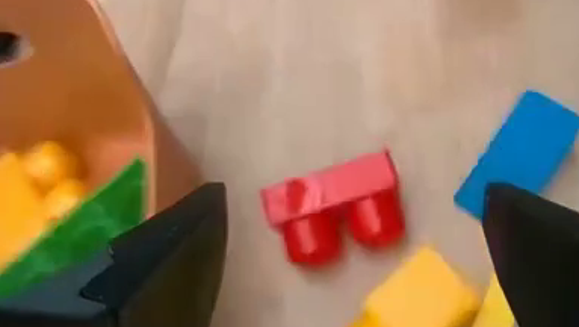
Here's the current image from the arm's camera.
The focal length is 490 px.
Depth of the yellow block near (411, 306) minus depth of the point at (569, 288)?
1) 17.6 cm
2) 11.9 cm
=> 2
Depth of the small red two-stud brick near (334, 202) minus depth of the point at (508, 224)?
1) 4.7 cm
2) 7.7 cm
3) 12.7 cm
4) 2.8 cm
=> 3
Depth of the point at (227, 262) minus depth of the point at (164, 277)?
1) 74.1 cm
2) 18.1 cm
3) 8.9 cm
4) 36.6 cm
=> 2
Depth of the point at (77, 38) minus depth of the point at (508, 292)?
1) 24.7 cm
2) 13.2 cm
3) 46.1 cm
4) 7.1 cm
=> 2
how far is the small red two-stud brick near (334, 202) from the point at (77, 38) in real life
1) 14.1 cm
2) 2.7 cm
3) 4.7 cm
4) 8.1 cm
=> 1
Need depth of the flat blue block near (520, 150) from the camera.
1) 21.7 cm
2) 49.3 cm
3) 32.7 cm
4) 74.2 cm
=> 1
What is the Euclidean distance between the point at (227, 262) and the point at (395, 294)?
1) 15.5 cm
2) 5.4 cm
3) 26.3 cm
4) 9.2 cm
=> 4
